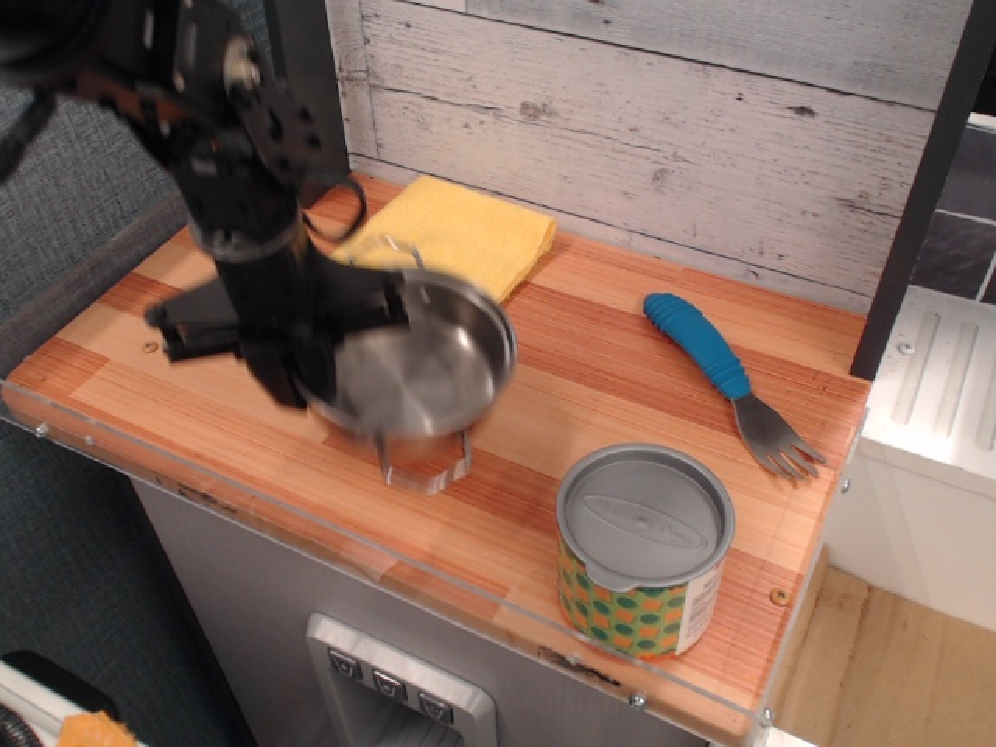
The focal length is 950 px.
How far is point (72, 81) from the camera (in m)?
0.248
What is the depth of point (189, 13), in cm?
26.0
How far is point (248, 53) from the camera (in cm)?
29.6
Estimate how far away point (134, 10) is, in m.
0.244
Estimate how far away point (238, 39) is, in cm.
28.8
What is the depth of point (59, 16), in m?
0.207
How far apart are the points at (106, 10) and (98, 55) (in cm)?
2.4
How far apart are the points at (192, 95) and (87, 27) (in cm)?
5.5
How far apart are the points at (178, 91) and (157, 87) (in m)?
0.009
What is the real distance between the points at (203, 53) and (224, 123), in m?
0.025
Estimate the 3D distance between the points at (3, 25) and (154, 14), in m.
0.054
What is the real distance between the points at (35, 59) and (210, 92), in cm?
6.3
